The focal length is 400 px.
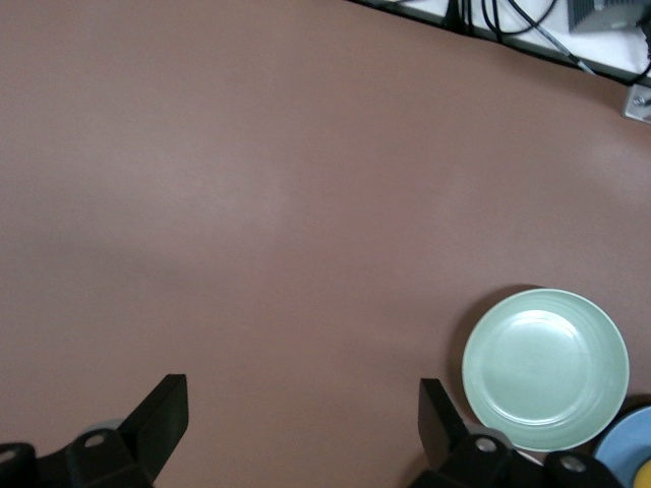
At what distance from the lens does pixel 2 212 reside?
506 millimetres

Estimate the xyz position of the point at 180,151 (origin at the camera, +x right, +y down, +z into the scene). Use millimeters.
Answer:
(-189, -123, 500)

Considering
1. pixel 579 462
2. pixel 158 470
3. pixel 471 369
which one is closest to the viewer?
pixel 579 462

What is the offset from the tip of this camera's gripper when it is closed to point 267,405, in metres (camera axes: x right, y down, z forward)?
(-0.068, 0.137, 0.336)

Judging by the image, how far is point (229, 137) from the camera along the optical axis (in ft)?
1.636

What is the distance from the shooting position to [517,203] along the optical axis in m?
0.491

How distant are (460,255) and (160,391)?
1.393 feet

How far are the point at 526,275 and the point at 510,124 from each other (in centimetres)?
18.9

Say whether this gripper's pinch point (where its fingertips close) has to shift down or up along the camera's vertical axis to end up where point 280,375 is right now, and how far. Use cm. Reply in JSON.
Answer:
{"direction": "down", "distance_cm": 9.9}

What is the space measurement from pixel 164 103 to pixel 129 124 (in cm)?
5.2

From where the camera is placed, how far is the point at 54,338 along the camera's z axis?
506mm

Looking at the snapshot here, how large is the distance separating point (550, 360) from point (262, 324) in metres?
0.360

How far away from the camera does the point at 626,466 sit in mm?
477

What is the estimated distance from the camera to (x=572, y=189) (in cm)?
48.9

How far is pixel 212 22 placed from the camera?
0.498 metres

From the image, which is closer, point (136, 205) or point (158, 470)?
point (158, 470)

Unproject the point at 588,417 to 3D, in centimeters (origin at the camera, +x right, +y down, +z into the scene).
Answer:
(31.1, 20.2, 46.7)

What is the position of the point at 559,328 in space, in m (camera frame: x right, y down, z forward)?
(0.285, 0.099, 0.482)

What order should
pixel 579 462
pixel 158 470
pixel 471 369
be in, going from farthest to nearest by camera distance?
pixel 471 369, pixel 158 470, pixel 579 462

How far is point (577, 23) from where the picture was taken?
1.530 ft

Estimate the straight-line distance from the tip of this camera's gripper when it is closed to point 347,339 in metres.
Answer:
0.339

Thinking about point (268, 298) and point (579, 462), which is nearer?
point (579, 462)

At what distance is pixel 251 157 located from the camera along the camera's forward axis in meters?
0.498

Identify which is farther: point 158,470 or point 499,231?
point 499,231

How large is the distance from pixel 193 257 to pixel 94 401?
22.8cm

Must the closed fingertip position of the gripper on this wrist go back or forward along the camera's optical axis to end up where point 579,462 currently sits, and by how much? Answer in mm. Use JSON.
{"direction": "back", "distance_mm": 70}

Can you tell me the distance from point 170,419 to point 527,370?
0.468 m
